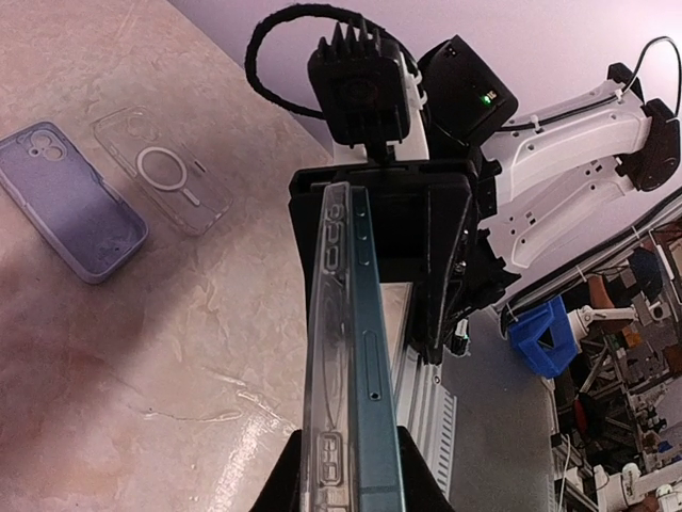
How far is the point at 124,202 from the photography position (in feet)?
0.907

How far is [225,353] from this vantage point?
285 millimetres

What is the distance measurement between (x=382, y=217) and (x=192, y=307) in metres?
0.182

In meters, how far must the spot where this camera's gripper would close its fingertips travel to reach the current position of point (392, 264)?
0.120

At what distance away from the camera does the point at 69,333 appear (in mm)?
200

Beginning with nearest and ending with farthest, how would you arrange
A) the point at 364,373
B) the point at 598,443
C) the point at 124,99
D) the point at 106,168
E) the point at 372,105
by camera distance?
1. the point at 364,373
2. the point at 372,105
3. the point at 106,168
4. the point at 124,99
5. the point at 598,443

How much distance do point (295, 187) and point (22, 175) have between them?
228 mm

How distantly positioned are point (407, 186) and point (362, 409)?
128 millimetres

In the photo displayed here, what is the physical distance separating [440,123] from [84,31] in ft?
1.450

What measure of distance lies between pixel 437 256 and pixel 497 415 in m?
0.510

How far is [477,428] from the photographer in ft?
1.587

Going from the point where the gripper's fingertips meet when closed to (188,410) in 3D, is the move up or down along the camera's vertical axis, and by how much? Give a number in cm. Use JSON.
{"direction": "down", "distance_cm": 5.8}

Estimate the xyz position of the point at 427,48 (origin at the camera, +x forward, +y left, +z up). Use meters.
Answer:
(0.538, -0.139, 0.337)

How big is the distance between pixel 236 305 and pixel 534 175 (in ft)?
0.967

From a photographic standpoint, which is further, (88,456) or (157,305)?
(157,305)

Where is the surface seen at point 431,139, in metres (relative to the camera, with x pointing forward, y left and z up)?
(0.247, -0.061, 0.081)

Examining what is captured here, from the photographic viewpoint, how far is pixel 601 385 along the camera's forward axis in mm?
2942

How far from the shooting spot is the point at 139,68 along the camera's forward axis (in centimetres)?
37.6

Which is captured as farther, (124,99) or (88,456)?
(124,99)

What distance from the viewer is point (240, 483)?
23.0cm

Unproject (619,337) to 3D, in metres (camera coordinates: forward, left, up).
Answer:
(3.042, -2.813, -0.819)

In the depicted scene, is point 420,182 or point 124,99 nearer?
point 420,182

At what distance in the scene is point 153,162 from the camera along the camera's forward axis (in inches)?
12.89

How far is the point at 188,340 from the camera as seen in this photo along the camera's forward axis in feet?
0.875

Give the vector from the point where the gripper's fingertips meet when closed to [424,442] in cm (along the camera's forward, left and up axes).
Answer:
(29.5, -9.3, -16.1)

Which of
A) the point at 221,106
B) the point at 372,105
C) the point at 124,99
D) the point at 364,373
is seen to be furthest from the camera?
the point at 221,106

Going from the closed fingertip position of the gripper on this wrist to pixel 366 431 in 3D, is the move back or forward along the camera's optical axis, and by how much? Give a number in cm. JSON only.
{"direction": "back", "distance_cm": 2.8}
